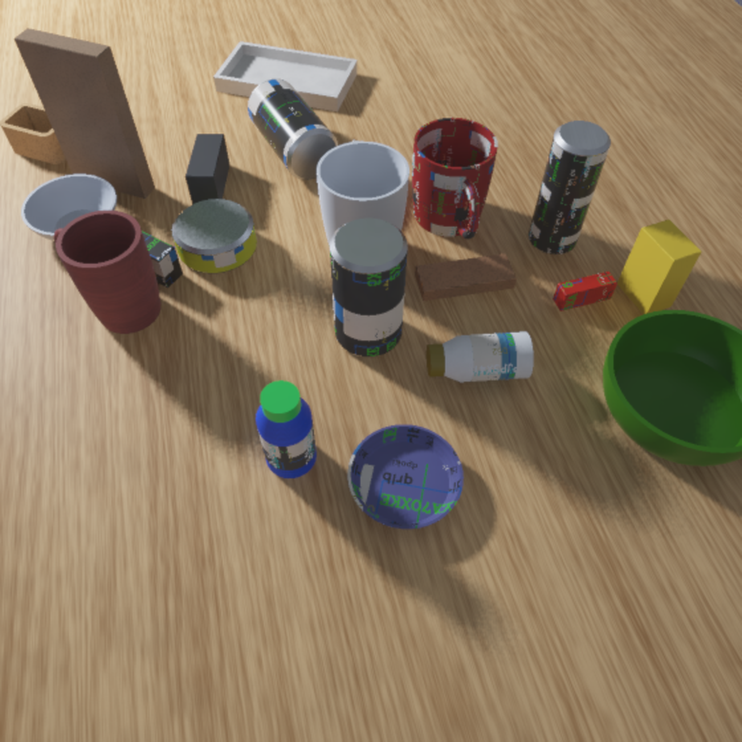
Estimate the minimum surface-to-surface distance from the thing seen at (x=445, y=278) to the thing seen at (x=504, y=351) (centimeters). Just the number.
7.2
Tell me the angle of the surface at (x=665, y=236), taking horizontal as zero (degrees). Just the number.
0
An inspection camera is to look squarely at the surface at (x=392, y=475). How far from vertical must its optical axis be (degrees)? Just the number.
0
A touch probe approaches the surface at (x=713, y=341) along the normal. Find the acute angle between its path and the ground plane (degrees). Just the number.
13
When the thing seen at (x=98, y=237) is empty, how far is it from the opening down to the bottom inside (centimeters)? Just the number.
9.3
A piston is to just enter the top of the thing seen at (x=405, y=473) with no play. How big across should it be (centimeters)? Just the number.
9.1
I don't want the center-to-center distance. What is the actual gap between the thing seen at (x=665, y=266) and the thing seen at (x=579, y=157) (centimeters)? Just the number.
6.1
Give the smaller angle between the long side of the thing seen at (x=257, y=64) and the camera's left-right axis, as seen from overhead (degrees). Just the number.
16
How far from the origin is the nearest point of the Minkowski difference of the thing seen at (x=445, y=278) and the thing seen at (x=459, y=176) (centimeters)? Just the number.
2.0
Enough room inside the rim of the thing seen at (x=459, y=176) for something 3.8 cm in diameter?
Yes.
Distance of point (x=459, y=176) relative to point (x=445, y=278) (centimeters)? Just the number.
10.2
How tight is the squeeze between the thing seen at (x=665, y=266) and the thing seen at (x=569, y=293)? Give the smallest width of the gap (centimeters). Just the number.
1.7
